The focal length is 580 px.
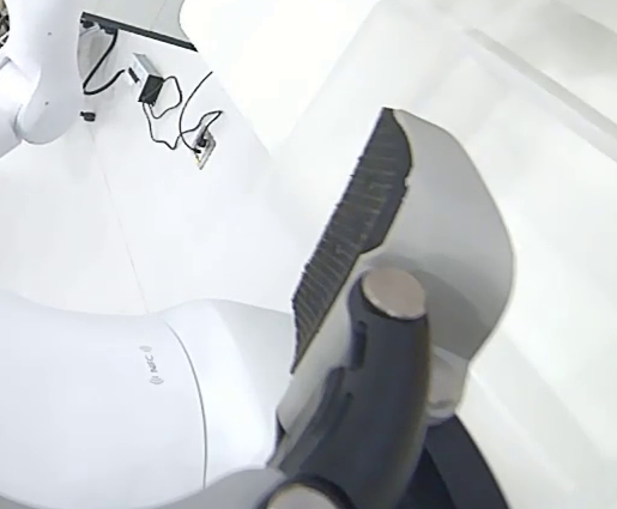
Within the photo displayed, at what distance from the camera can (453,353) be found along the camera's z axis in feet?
0.31

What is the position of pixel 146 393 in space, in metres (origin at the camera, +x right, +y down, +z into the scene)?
(-0.131, 0.116, 0.475)

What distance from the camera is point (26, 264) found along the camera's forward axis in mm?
3314

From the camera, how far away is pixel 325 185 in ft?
1.95

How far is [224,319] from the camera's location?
56.9cm

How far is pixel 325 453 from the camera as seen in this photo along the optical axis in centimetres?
7.1

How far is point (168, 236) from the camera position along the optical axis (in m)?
2.25

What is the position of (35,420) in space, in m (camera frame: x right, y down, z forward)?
(-0.191, 0.125, 0.397)

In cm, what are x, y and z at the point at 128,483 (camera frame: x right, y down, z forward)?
(-13.1, 17.0, 43.5)

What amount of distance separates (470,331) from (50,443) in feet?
1.27

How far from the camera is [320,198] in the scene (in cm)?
59.6

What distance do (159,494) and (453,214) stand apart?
428mm

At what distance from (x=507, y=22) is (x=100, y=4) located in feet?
2.76

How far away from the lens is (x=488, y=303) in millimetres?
92

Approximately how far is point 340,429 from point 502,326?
1.358 feet

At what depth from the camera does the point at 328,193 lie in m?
0.59

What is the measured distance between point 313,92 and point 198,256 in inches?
60.99

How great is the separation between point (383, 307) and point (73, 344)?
43.1 cm
